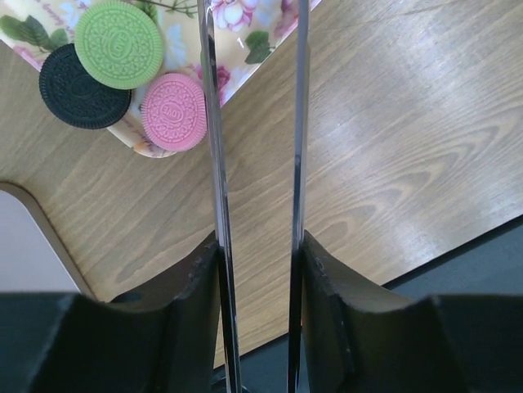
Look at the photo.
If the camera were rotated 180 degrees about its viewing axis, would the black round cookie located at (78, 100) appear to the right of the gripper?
yes

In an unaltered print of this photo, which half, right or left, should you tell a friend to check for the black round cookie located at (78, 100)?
left

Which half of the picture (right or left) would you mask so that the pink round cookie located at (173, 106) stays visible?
right

